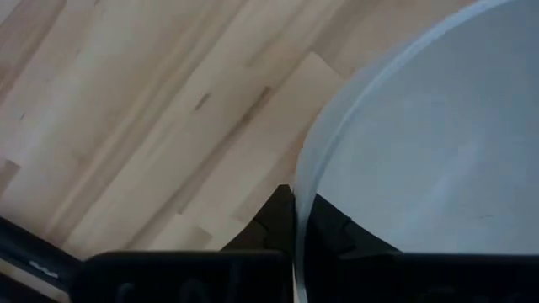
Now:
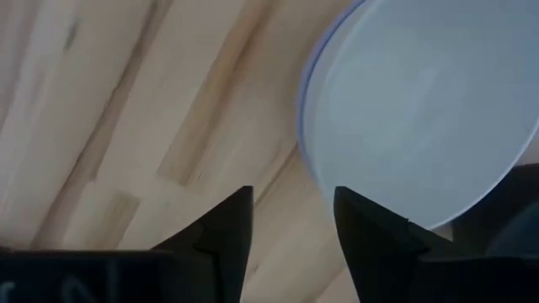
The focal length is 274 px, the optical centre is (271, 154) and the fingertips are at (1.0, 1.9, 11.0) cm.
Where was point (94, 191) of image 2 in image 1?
[180, 222]
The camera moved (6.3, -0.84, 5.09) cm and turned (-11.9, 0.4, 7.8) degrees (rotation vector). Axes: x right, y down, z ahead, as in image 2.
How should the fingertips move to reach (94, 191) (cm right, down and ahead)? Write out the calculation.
In image 1: (180, 222)
Lens distortion: small
Corrected for the turn = (180, 222) rotated by (11.9, -0.4, -7.8) degrees = (187, 175)
Shift in x = 187 - 94 = 93 px
Pixels from centre = 187 - 271 = -84 px
Depth = (focal length * move right - pixels from centre * move ahead) / shift = (274 * 6.3 - (-84) * 5.09) / 93 = (1726.2 - (-427.56)) / 93 = 2153.76 / 93 = 23.2 cm
Right of the camera: about -15.2 cm
Down from the camera: about 3.2 cm
From the fingertips = (right, down, depth) - fingertips = (-15.2, 3.2, 23.2) - (1.0, 1.9, 11.0) = (-16.2, 1.3, 12.2) cm
If I closed now, would that point be between the fingertips? no
